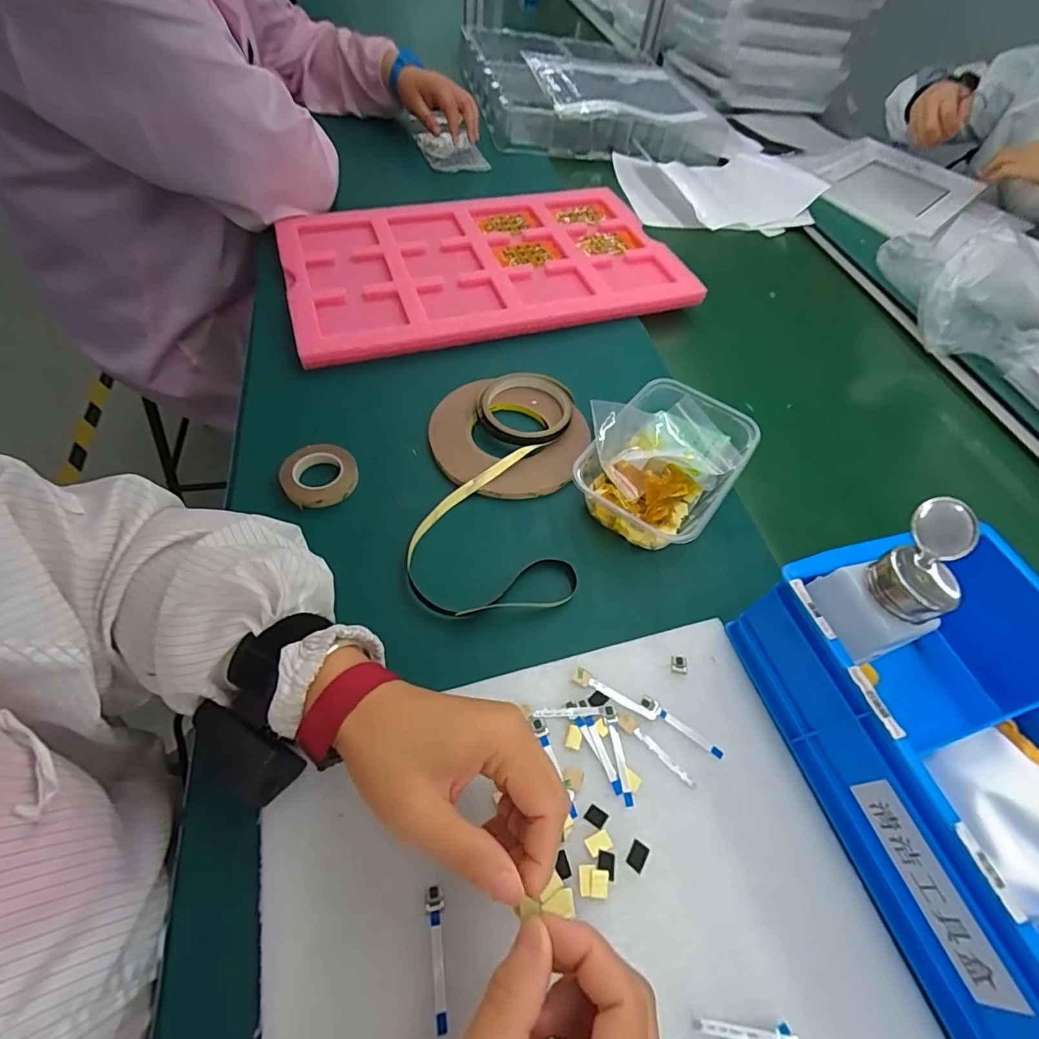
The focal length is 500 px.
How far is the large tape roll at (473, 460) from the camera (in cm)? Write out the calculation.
Endpoints: (427, 437), (591, 437)
Actual span ≈ 16.0 cm
Span in pixels = 591 - 427 = 164 px
Distance = focal length × actual span / span in pixels = 500 × 16.0 / 164 = 48.8 cm
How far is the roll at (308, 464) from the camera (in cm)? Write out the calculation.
Endpoints: (278, 476), (359, 476)
Actual span ≈ 7.2 cm
Span in pixels = 359 - 278 = 81 px
Distance = focal length × actual span / span in pixels = 500 × 7.2 / 81 = 44.4 cm
